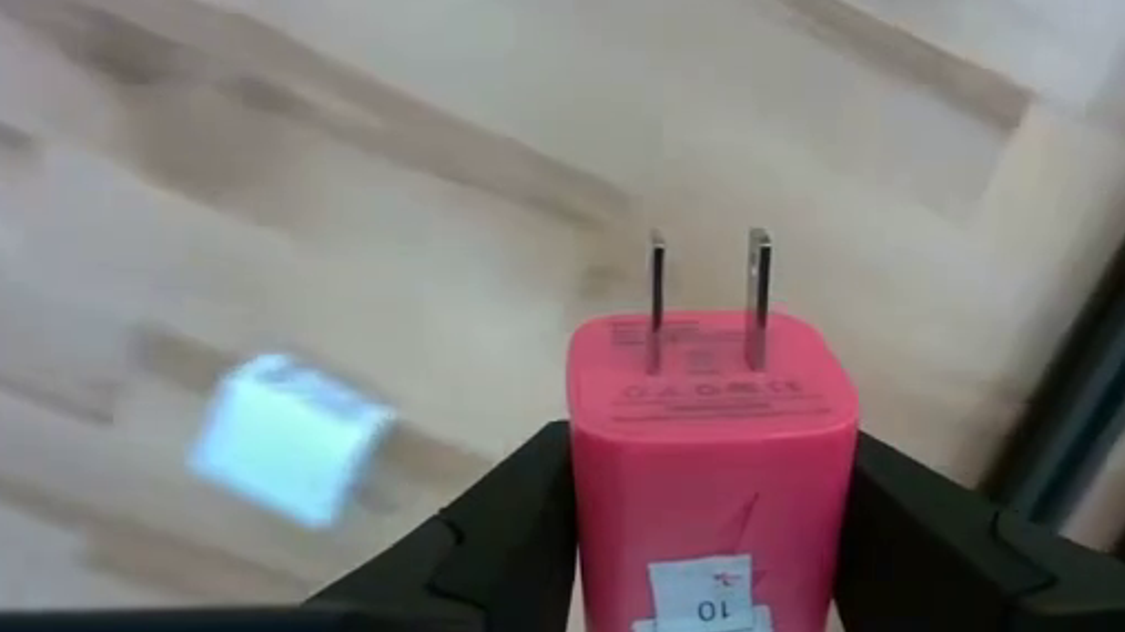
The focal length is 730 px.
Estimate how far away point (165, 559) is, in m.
0.26
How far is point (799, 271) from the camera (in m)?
0.23
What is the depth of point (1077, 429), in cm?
22.2
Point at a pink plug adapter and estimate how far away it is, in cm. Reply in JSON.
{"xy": [713, 398], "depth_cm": 8.5}
